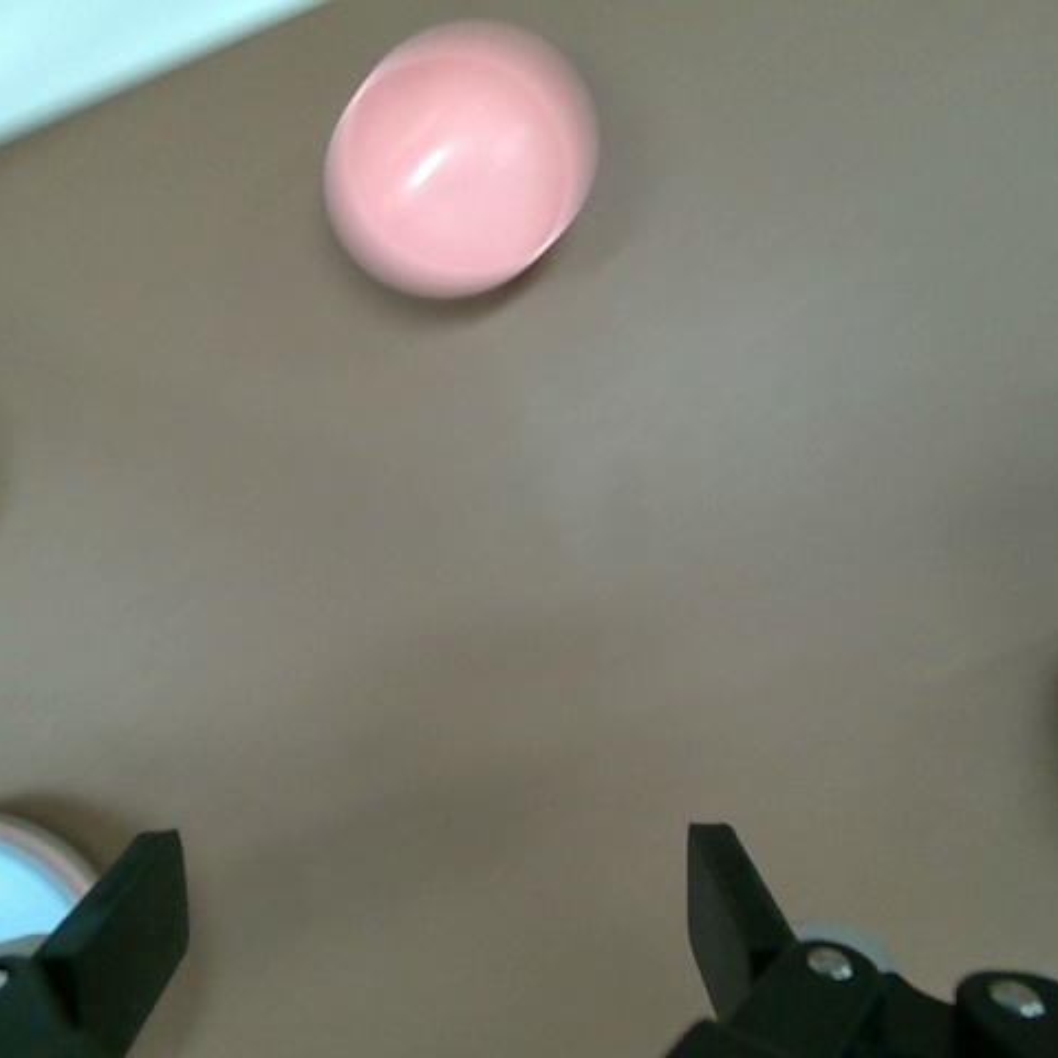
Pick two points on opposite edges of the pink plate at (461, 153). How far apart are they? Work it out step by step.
Actual span: about 13.3 cm
Opposite edges: (373, 72), (547, 246)
Apparent span = sqrt((547 - 373)^2 + (246 - 72)^2) = 246 px
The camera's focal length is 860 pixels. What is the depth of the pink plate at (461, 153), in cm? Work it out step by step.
Distance from the camera = focal length * actual span / apparent span = 860 * 13.3 / 246 = 46.5 cm
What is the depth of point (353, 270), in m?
0.517
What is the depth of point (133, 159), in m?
0.528
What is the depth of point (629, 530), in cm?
50.6
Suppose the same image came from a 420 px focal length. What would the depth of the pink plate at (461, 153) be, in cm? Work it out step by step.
Distance from the camera = focal length * actual span / apparent span = 420 * 13.3 / 246 = 22.7 cm
